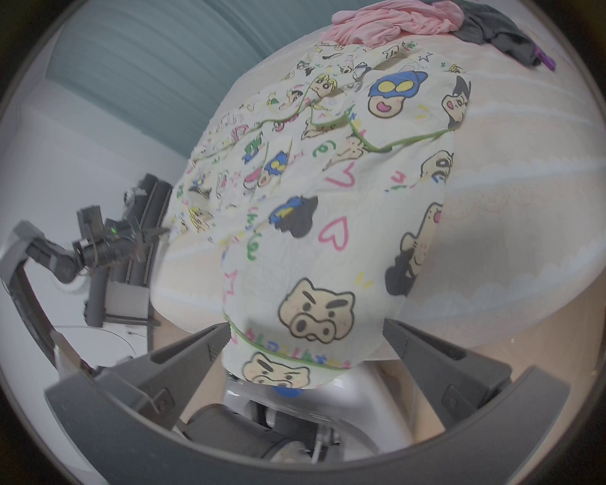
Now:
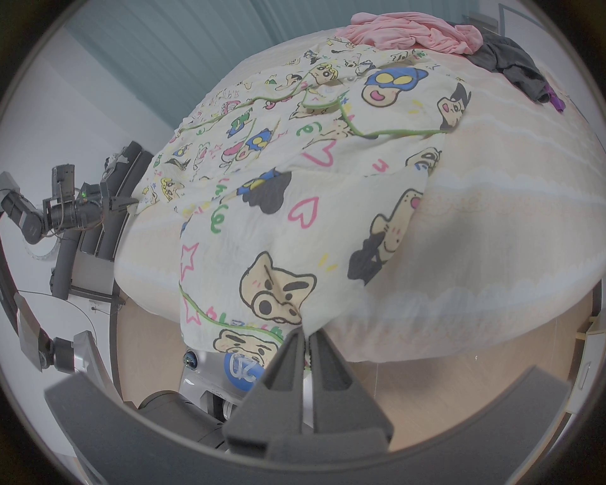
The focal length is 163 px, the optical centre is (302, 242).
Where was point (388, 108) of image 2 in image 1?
[395, 117]
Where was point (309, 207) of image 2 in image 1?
[339, 228]
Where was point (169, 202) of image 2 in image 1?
[199, 231]
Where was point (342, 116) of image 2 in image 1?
[353, 133]
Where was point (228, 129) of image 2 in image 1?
[243, 155]
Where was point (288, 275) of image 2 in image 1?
[329, 293]
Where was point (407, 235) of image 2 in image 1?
[433, 242]
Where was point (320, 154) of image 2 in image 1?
[342, 176]
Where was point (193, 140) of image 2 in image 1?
[210, 168]
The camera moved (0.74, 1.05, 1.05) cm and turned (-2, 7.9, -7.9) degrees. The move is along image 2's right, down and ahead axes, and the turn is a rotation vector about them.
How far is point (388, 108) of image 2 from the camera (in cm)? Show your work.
In image 1: (395, 117)
Lens distortion: too large to triangulate
Depth by eye ≈ 9.0 cm
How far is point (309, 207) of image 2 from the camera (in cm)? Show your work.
In image 1: (339, 228)
Lens distortion: small
Corrected for the turn = (339, 228) rotated by (2, -7.9, 7.9) degrees = (318, 226)
Parallax in y = 226 - 207 = 19 px
Pixels from centre = 226 - 242 = -16 px
Depth = (focal length · move down - pixels from centre · move ahead) / parallax = (163 · 1.05 - (-16) · 1.05) / 19 = (171.15 - (-16.8)) / 19 = 187.95 / 19 = 9.9 cm
